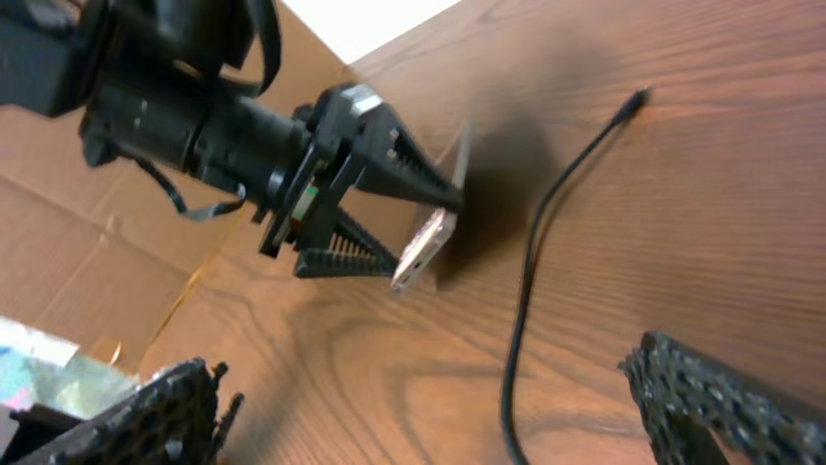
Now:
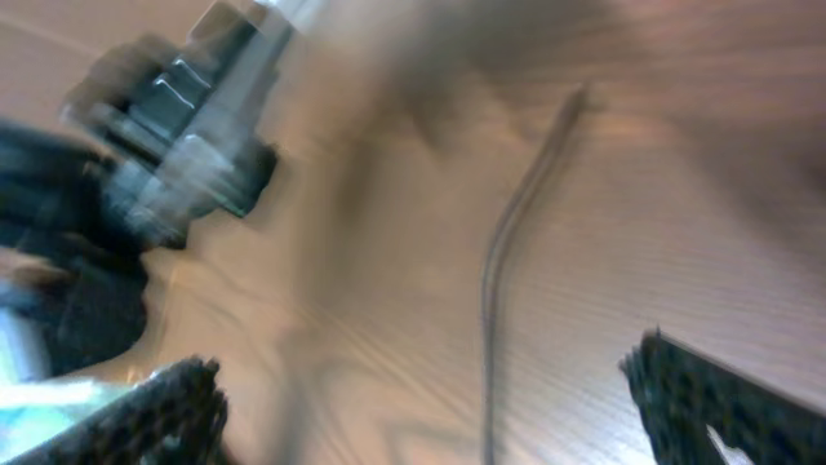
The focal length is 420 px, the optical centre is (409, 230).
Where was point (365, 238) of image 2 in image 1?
[414, 217]
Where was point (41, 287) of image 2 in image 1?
moved
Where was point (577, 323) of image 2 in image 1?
[619, 254]
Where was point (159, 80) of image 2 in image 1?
moved
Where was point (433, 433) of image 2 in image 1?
[448, 370]
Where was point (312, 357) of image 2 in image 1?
[327, 322]
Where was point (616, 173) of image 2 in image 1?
[668, 143]
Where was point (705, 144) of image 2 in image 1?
[749, 115]
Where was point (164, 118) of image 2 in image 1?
moved
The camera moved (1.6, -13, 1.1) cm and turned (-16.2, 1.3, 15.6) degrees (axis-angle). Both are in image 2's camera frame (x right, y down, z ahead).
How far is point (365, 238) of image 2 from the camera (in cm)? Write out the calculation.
Match in image 1: (414, 217)
Lens distortion: small
With the camera's turn undone = (414, 217) rotated by (16.2, -1.3, -15.6) degrees = (384, 96)
Parallax in y = 96 − 238 = -142 px
Pixels from centre = 96 − 230 = -134 px
Depth = (focal length × move down − pixels from centre × move ahead) ÷ parallax = (420 × (-13) − (-134) × 1.1) ÷ (-142) = (-5460 − (-147.4)) ÷ (-142) = -5312.6 ÷ (-142) = 37.4 cm
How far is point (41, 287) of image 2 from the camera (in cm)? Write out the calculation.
Match in image 1: it moved, so can't triangulate
Depth by eye ≈ 22.8 cm
